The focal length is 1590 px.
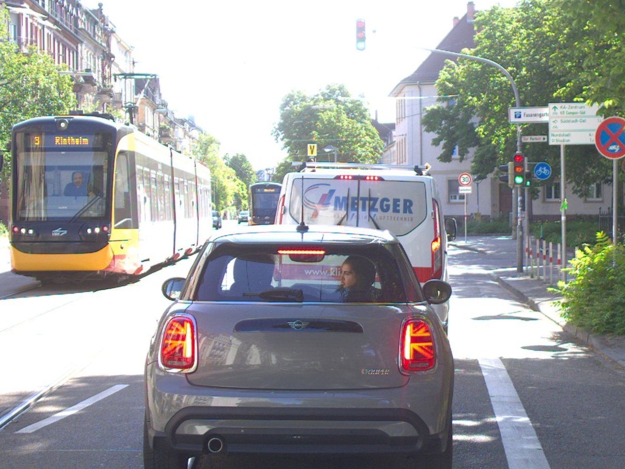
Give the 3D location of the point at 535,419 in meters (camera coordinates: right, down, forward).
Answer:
(1.71, 1.40, 12.13)

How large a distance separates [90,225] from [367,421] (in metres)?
23.6

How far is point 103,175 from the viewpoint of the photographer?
109ft

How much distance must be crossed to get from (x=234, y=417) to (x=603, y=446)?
139 inches

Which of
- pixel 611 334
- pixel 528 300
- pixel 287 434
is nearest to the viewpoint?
pixel 287 434

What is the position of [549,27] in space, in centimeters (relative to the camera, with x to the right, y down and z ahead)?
(867, -752, 5799)

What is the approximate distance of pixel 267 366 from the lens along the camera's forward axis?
323 inches

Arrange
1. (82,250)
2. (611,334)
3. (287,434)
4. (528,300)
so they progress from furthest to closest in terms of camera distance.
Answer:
(82,250) → (528,300) → (611,334) → (287,434)

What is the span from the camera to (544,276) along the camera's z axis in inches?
1424

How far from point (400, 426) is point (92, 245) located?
23754mm

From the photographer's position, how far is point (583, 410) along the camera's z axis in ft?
42.4

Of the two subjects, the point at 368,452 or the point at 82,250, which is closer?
the point at 368,452

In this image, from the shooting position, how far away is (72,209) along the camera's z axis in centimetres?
3168

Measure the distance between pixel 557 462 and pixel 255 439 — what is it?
257 centimetres

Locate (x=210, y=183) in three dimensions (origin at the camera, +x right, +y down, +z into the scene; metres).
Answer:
(-3.57, -1.78, 55.75)

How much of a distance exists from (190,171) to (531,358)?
28.1 m

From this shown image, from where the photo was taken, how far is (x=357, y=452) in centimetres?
826

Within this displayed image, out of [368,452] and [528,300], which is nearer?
[368,452]

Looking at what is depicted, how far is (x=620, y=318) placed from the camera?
65.6ft

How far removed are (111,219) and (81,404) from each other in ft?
62.6

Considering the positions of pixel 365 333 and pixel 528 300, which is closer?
pixel 365 333

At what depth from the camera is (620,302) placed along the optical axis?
20.2 m

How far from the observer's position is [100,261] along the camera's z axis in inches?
1236
